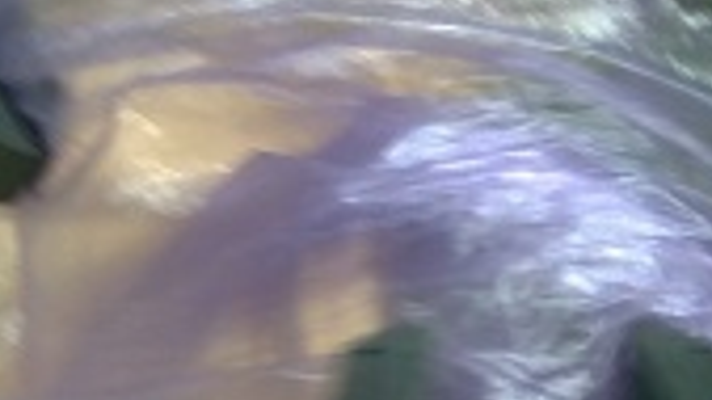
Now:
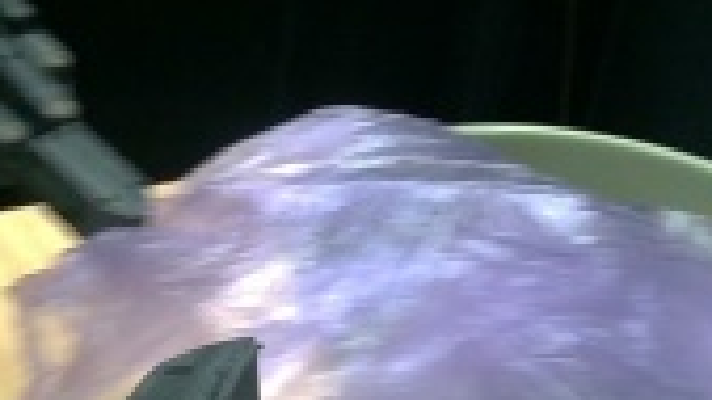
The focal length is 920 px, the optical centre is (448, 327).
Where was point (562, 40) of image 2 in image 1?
out of view
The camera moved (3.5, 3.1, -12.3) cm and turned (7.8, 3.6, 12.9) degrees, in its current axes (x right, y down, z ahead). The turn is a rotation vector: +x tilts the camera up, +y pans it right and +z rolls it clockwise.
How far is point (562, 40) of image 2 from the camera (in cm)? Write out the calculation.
Same point in image 1: out of view, so can't triangulate
Depth ≈ 171.3 cm
